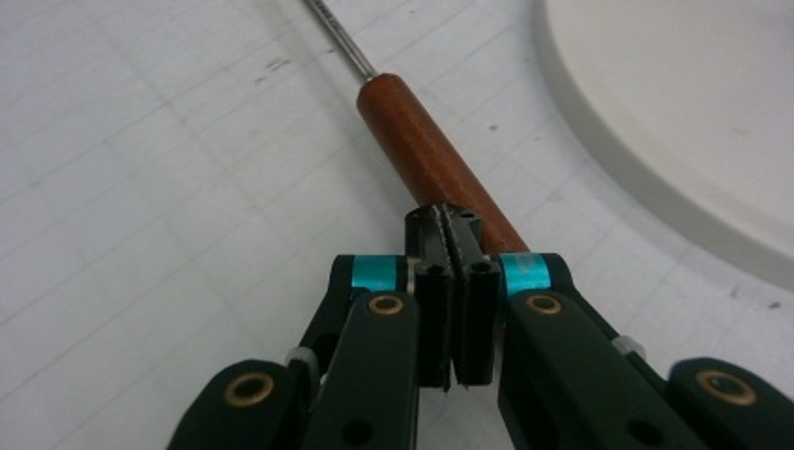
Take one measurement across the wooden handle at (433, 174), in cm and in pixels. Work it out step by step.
Physical span ≈ 1.7 cm
Edges: (411, 192), (459, 156)
Apparent span = √((459 − 411)² + (192 − 156)²) = 60 px
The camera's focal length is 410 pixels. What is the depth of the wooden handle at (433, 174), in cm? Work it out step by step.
Distance from the camera = focal length × physical span ÷ apparent span = 410 × 1.7 ÷ 60 = 11.6 cm
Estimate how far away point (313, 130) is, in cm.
13.9
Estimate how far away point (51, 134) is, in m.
0.140
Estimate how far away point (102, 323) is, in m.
0.111
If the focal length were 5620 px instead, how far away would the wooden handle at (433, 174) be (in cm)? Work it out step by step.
Distance from the camera = focal length × physical span ÷ apparent span = 5620 × 1.7 ÷ 60 = 159.2 cm
